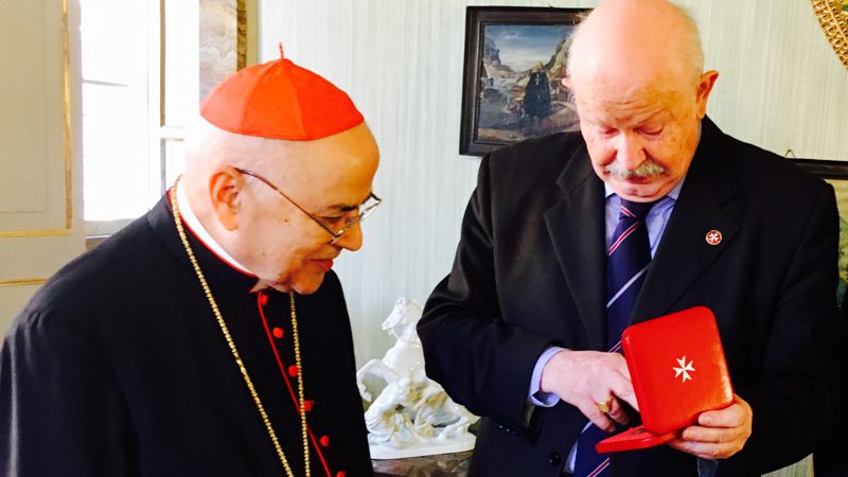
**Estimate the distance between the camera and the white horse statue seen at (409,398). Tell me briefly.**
The depth is 2204 millimeters.

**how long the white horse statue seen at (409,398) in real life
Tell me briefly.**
Around 279 millimeters, longest side.

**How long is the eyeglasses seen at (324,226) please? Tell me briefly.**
That's around 144 millimeters.

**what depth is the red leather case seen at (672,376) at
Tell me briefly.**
Maybe 1179 millimeters.

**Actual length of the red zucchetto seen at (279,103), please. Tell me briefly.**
It's 149 millimeters long.

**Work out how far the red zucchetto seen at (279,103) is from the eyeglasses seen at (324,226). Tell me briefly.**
Approximately 125 millimeters.

